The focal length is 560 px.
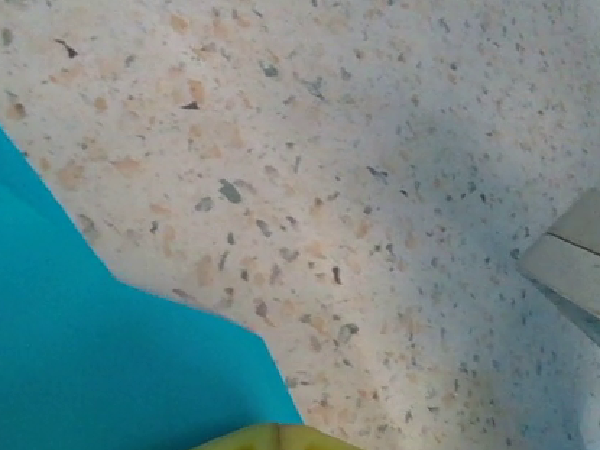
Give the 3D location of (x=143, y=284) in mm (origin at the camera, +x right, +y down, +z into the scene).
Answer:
(-24, 9, 86)

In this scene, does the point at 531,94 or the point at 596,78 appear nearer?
the point at 531,94

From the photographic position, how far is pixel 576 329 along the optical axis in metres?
0.18

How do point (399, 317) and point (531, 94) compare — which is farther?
point (531, 94)

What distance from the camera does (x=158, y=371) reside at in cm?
7.8

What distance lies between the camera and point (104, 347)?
0.07 m

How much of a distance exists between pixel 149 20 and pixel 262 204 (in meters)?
0.04

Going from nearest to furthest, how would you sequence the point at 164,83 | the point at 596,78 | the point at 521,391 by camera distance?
the point at 164,83 < the point at 521,391 < the point at 596,78

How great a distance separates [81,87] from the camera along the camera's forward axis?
3.29 inches

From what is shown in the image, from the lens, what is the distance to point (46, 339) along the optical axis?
0.07 m

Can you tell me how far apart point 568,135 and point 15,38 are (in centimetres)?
17.4

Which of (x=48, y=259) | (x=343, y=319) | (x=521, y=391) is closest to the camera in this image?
(x=48, y=259)

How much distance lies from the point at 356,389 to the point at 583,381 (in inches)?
4.17

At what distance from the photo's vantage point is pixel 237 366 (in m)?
0.09

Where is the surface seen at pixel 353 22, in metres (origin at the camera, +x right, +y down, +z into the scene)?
(0.012, -0.045, 0.127)

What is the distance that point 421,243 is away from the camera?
0.13 m

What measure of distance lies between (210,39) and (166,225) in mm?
35

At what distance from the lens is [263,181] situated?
105mm

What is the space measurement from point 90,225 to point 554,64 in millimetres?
167

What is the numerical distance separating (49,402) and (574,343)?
16.5 cm

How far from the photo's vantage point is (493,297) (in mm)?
152

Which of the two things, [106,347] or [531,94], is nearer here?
[106,347]

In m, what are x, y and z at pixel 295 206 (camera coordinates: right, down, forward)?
(-0.001, -0.004, 0.109)
